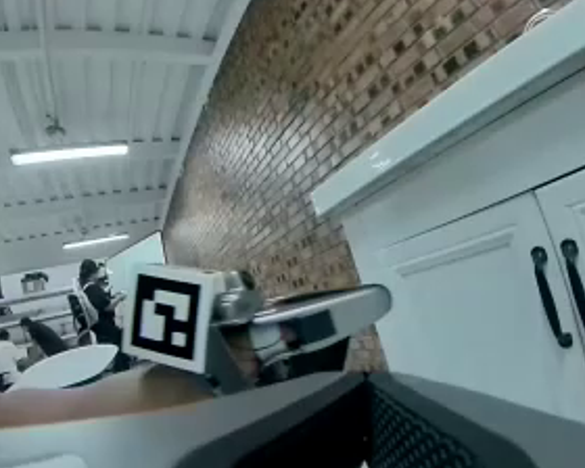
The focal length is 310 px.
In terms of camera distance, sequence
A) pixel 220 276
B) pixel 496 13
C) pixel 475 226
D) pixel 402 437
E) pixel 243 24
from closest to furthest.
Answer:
pixel 402 437 < pixel 220 276 < pixel 475 226 < pixel 496 13 < pixel 243 24

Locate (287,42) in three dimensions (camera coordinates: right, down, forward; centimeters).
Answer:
(-6.4, -102.9, 156.3)

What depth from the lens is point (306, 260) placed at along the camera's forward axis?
66.27 inches

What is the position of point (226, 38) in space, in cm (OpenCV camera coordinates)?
(-58.0, -153.4, 230.5)

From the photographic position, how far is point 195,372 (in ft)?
0.713

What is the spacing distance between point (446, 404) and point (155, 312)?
0.200 meters

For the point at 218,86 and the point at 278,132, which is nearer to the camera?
the point at 278,132

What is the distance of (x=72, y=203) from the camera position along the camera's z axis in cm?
402.8

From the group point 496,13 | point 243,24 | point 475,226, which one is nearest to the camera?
point 475,226

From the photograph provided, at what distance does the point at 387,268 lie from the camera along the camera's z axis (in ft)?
1.641

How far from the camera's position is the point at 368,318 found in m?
0.233

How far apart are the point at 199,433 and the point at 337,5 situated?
1.514 metres

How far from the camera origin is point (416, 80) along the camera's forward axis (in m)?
0.888

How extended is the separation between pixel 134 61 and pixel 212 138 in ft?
3.405

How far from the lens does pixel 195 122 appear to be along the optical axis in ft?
10.779

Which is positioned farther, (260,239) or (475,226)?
(260,239)

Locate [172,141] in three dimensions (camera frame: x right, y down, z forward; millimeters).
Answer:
(-1557, -1157, 3954)

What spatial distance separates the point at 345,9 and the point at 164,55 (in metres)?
1.994

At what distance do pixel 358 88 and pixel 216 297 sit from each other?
1.124 metres

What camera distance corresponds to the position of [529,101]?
263 millimetres

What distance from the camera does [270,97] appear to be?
1.798m

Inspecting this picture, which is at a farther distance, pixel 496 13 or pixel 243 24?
pixel 243 24

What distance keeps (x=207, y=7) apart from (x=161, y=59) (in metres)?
0.612
